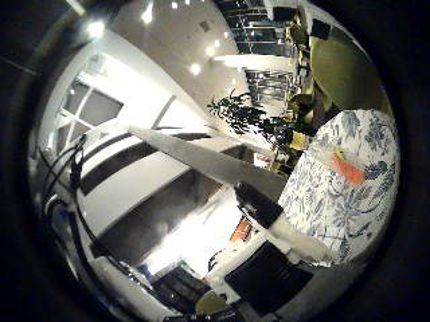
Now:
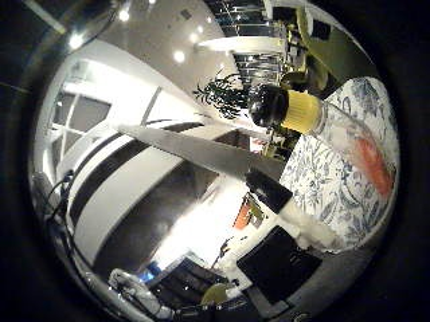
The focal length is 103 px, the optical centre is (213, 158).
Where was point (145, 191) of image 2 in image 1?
[147, 194]
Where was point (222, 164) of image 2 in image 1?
[227, 175]
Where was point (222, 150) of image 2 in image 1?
[228, 162]
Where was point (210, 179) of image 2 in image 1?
[212, 190]
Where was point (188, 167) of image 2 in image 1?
[194, 175]
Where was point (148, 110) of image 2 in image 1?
[160, 116]
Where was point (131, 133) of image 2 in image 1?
[140, 135]
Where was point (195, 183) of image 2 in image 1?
[197, 192]
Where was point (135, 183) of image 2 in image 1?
[140, 183]
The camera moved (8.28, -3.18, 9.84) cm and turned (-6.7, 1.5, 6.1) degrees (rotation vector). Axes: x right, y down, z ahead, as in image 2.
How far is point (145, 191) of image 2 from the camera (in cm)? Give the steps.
Match in image 1: (147, 194)
Lens distortion: too large to triangulate
Depth ≈ 159.8 cm
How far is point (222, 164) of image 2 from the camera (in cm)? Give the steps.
Match in image 1: (227, 175)
Lens distortion: small
Corrected for the turn = (227, 175) rotated by (6.7, -1.5, -6.1) degrees = (225, 161)
Disparity in x = 225 − 222 = 3 px, too small to triangulate
Depth ≈ 186.8 cm
